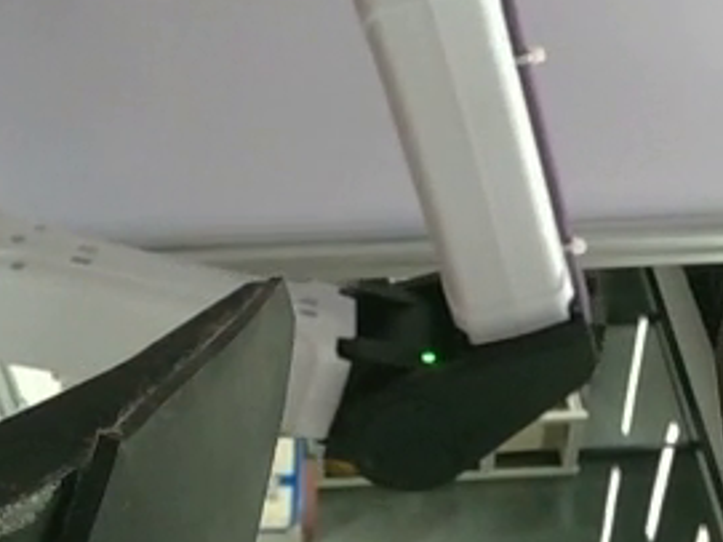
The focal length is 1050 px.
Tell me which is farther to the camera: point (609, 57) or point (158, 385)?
point (609, 57)

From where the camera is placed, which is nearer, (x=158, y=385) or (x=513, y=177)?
(x=158, y=385)

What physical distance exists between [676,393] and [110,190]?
4032mm

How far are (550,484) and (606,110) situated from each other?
12.496ft

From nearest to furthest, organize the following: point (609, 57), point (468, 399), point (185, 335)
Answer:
point (185, 335)
point (468, 399)
point (609, 57)

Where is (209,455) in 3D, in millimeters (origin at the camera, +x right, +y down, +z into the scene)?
(-15, 19, 114)

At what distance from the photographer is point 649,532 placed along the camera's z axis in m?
4.230

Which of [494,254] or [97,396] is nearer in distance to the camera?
[97,396]

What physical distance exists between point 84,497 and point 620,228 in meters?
0.823

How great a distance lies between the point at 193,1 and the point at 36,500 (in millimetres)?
705

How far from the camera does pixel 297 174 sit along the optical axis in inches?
33.34

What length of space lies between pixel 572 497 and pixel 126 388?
14.587 ft

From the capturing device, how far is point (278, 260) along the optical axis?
2.936 ft

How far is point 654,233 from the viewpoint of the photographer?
86.4 cm

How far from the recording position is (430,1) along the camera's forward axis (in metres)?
0.388

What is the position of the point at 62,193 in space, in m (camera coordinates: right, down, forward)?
(-0.235, -0.063, 0.865)

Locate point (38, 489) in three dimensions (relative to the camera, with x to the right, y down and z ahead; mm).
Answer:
(-22, 15, 79)

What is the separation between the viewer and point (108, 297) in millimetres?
474

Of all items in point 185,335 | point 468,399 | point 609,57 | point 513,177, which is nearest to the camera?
point 185,335

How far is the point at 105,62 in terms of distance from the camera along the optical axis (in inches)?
30.70

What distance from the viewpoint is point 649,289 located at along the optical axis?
475.1cm

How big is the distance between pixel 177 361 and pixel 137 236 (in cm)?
79.7

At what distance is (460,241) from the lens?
0.453 metres
